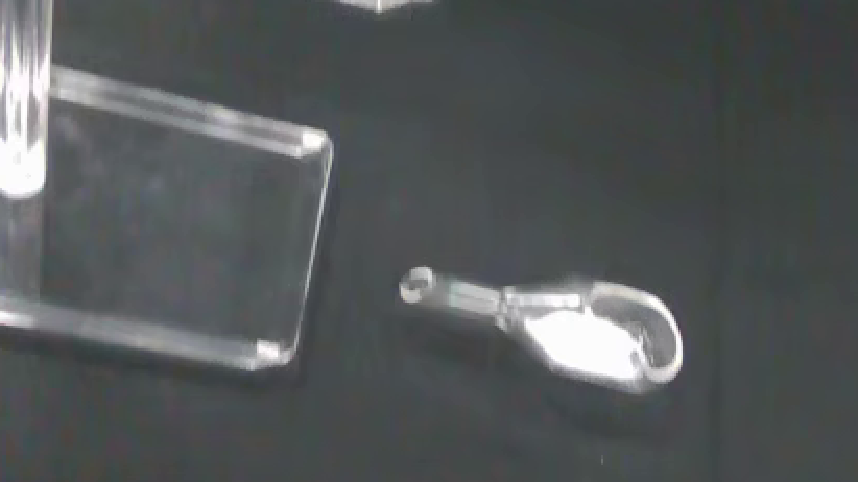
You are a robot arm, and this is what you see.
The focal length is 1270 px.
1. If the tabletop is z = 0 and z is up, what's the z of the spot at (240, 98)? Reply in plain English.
Its height is 0.000m.
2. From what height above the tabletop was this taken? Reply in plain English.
It's 0.396m up.
